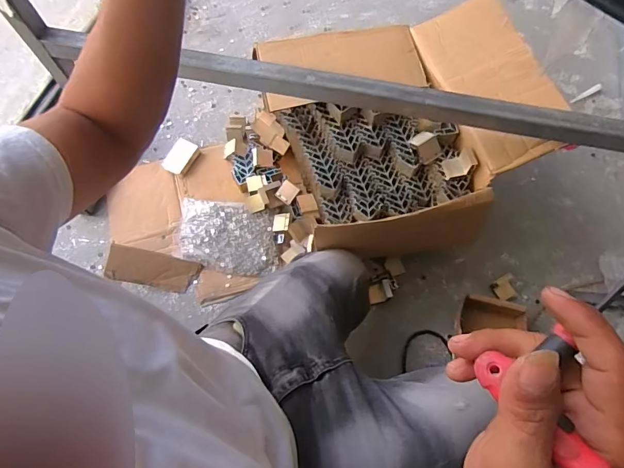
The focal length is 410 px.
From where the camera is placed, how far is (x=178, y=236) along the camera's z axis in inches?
38.25

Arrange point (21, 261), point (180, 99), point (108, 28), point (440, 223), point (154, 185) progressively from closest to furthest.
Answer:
1. point (21, 261)
2. point (108, 28)
3. point (440, 223)
4. point (154, 185)
5. point (180, 99)

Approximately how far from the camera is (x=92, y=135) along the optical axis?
388mm

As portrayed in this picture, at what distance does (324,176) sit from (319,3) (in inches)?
28.49

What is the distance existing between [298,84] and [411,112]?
0.673 feet

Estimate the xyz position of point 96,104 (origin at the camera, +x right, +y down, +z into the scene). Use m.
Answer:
(-0.200, -0.120, 0.378)

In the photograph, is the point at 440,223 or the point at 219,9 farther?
the point at 219,9

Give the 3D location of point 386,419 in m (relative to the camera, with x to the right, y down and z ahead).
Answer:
(0.097, 0.243, 0.534)

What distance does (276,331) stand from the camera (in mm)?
616

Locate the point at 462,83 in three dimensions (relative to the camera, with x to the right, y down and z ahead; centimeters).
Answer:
(30.7, -30.8, 83.1)

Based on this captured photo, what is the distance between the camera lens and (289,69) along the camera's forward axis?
2.390 ft

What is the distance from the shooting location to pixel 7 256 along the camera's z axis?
0.277 m

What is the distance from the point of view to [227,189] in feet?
3.366

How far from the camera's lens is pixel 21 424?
0.222 metres

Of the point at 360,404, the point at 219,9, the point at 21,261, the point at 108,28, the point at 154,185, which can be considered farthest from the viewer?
the point at 219,9

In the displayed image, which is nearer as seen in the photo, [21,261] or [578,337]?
[578,337]

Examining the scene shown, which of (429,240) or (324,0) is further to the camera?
(324,0)

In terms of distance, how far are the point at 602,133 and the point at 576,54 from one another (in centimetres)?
70.2

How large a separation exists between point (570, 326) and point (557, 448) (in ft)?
0.184

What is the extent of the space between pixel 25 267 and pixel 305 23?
119.7 cm

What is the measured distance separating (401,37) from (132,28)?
68.2cm

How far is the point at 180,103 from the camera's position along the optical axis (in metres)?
1.132

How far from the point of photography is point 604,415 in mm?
187
